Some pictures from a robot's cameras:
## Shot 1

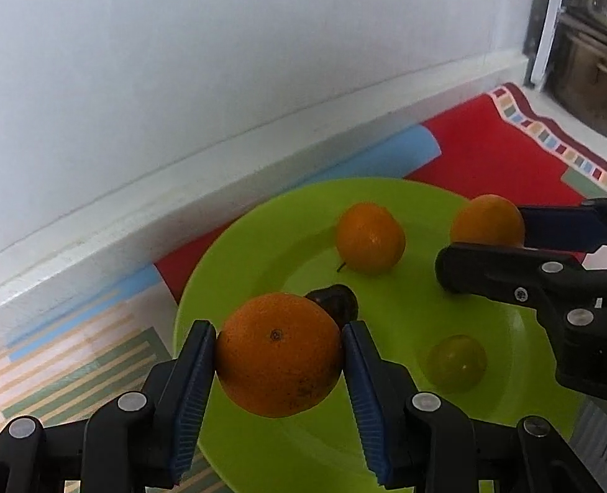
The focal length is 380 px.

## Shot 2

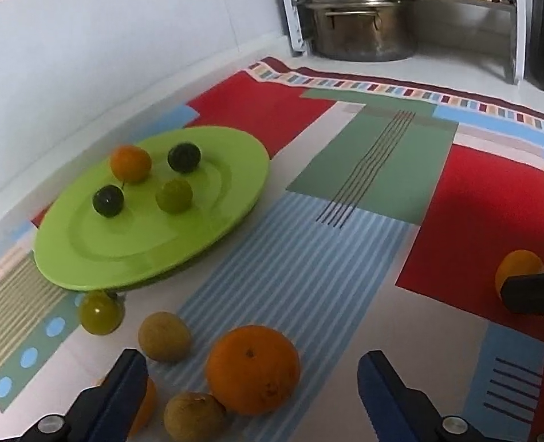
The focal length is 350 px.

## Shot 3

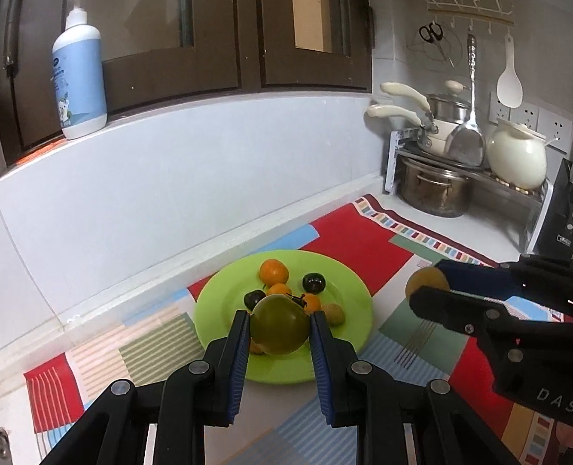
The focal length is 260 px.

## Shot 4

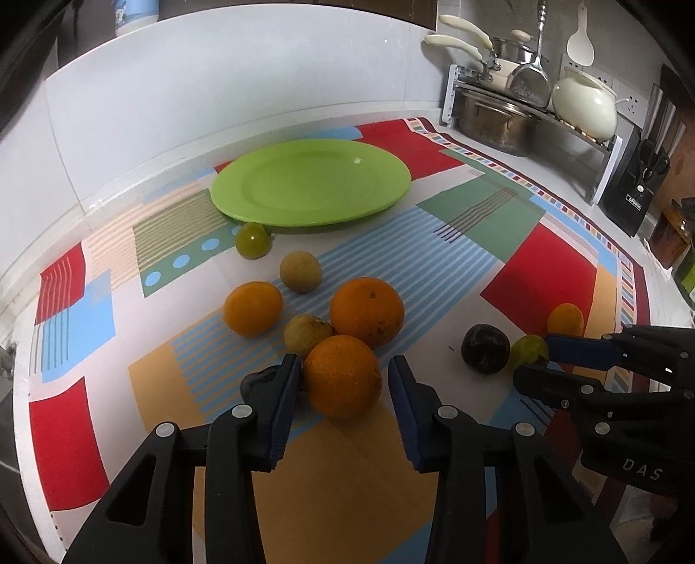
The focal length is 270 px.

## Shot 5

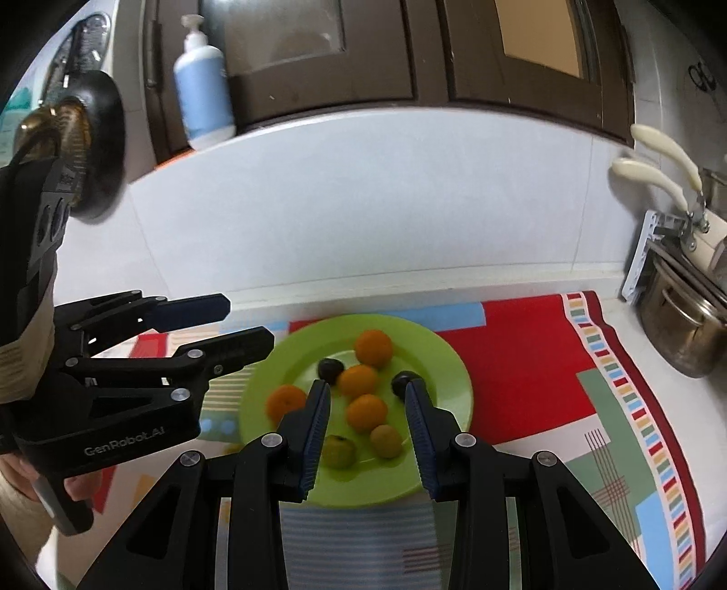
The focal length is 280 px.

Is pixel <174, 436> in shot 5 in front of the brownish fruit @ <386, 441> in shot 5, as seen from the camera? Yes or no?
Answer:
yes
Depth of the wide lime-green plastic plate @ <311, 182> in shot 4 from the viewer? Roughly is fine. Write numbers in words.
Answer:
twenty-eight centimetres
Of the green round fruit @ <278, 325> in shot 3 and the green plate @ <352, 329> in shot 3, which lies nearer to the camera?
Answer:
the green round fruit
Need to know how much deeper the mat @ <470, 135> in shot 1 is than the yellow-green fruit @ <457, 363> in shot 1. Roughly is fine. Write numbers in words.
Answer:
sixteen centimetres
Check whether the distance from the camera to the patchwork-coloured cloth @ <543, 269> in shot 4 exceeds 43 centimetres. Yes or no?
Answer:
no
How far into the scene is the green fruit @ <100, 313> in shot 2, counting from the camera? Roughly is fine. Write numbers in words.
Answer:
nineteen centimetres
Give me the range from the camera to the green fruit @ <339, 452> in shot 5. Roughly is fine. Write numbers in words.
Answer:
nineteen centimetres
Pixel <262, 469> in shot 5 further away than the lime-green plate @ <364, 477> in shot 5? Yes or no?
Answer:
no
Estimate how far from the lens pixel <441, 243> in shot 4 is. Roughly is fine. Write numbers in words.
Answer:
twenty-two centimetres
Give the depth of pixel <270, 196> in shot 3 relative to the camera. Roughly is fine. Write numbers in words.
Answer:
forty-two centimetres
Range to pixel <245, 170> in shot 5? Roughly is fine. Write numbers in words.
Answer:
twenty-five centimetres
